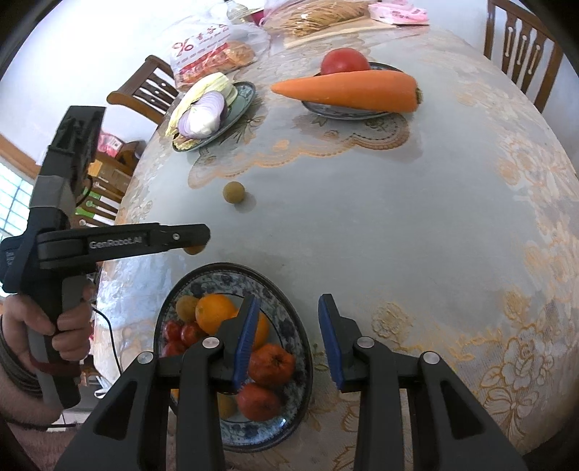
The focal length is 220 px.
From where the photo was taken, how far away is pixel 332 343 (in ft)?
0.279

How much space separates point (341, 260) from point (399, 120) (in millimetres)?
173

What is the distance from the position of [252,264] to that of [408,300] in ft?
0.452

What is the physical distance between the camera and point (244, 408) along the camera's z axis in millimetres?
127

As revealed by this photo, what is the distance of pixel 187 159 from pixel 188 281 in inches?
8.86

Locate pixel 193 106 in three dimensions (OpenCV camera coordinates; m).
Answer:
(-0.151, -0.215, 0.277)

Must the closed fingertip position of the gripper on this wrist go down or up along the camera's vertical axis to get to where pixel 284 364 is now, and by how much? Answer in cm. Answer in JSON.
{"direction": "down", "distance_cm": 4.4}

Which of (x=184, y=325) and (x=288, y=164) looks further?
(x=288, y=164)

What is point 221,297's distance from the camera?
0.172 m

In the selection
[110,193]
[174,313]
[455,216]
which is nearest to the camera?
[455,216]

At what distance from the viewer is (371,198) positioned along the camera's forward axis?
0.600ft

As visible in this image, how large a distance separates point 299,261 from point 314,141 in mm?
137

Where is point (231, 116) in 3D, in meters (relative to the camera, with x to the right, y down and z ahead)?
(-0.095, -0.203, 0.308)

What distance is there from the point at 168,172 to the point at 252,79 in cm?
25.2

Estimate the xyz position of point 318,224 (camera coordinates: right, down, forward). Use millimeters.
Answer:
(25, -17, 194)

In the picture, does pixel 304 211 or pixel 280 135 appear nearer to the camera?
pixel 304 211

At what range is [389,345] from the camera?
13.8cm

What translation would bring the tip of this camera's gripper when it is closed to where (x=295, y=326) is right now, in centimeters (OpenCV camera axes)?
(0.3, 2.3, 2.2)

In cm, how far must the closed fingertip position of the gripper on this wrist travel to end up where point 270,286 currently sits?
4.0

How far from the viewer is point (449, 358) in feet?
0.377

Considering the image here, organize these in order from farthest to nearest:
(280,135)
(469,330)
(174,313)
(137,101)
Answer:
(137,101)
(280,135)
(174,313)
(469,330)

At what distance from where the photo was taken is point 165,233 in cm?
13.2

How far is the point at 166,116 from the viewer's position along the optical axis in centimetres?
48.6

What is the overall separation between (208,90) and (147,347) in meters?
0.404

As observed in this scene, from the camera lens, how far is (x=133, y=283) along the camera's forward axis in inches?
10.84

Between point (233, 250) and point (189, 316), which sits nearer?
point (189, 316)

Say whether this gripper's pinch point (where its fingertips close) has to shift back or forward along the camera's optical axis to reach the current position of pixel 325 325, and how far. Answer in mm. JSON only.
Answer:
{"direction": "back", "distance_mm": 30}
